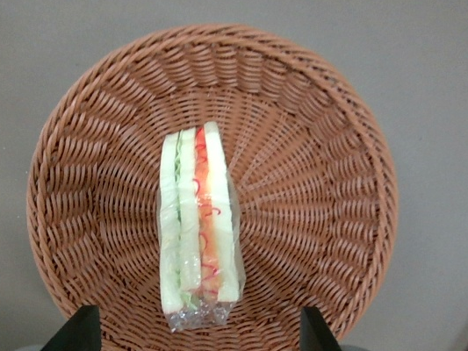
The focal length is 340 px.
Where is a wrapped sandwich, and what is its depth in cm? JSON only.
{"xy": [198, 227], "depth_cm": 21.3}
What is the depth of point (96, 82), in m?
0.252
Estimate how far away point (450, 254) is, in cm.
32.9
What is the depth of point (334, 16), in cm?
29.8
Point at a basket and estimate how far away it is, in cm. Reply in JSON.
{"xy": [313, 207], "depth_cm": 30.9}
